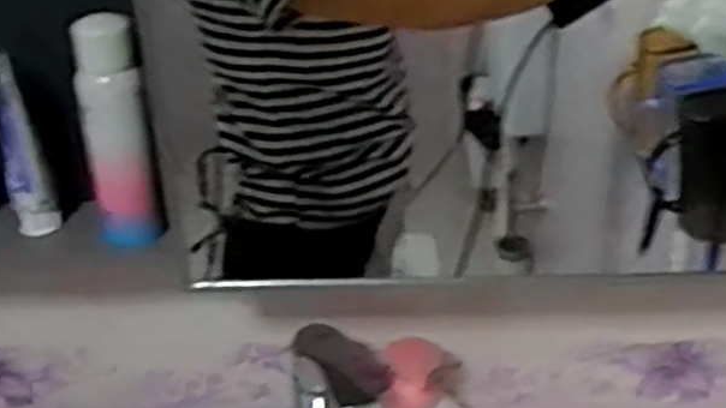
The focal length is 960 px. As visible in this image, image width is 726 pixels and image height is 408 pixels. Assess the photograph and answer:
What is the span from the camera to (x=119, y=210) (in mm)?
702

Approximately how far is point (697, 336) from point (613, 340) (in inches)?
2.65

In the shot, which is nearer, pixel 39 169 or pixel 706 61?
pixel 39 169

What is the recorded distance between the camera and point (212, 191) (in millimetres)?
1269

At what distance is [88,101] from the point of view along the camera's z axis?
2.011 feet

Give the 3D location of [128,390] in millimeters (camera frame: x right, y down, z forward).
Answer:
(-205, 163, 832)

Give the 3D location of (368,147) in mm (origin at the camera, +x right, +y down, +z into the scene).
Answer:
(7, -71, 1204)

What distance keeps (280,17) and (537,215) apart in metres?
1.18

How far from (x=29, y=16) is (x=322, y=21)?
41.4 centimetres

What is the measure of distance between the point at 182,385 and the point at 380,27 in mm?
506

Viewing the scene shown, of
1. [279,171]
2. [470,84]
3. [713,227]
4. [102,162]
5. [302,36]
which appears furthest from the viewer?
[470,84]

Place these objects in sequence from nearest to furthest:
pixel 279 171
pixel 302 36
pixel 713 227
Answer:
pixel 713 227
pixel 302 36
pixel 279 171

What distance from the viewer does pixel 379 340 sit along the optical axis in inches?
30.97

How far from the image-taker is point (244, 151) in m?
1.20

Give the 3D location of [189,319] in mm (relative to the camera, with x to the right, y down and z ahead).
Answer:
(-144, 96, 793)

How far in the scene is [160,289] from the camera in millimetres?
763

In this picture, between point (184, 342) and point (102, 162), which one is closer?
point (102, 162)

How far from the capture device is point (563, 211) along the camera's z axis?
2.03m

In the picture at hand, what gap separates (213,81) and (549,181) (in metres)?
1.06

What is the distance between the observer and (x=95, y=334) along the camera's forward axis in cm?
79.1

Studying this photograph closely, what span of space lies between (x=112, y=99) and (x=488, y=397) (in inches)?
16.58

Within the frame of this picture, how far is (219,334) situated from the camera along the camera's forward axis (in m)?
0.81

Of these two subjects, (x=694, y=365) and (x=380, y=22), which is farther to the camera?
(x=380, y=22)
